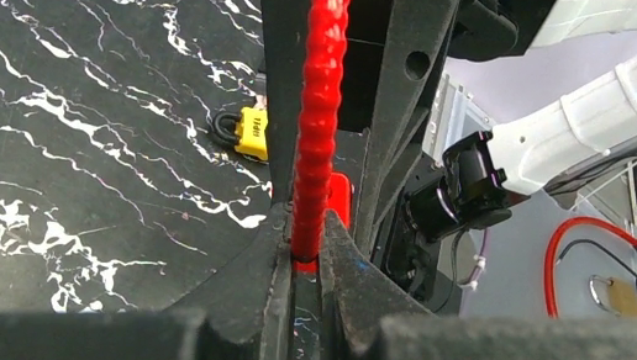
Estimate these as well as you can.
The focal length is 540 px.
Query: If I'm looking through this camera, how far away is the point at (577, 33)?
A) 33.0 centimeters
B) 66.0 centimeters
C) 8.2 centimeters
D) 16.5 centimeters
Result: A
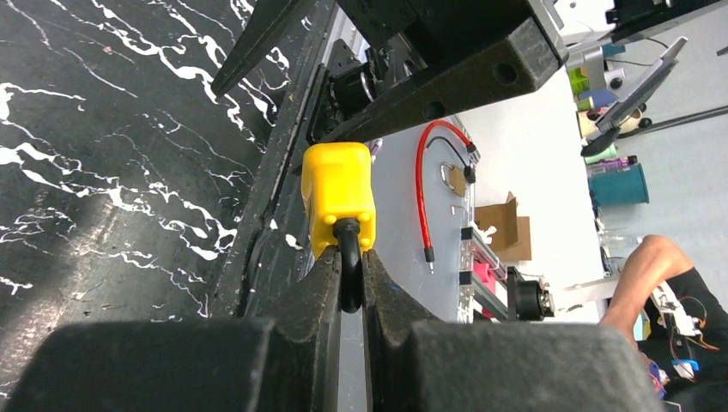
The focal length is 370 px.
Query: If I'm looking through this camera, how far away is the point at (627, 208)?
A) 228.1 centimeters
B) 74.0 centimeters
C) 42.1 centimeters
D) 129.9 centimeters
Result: A
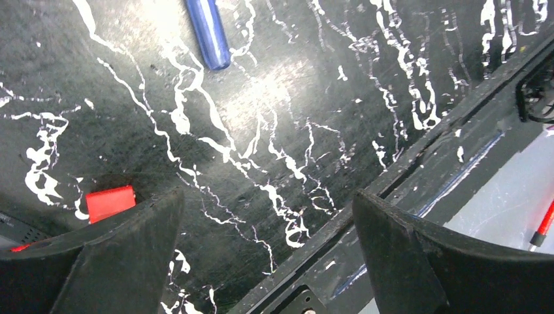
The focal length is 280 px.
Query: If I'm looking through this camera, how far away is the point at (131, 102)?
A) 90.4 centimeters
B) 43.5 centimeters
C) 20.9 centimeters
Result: C
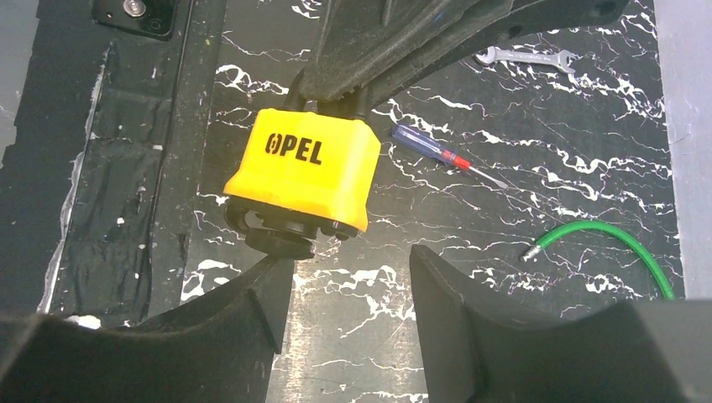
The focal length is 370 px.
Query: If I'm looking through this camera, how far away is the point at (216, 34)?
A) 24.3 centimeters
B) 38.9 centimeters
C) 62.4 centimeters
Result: B
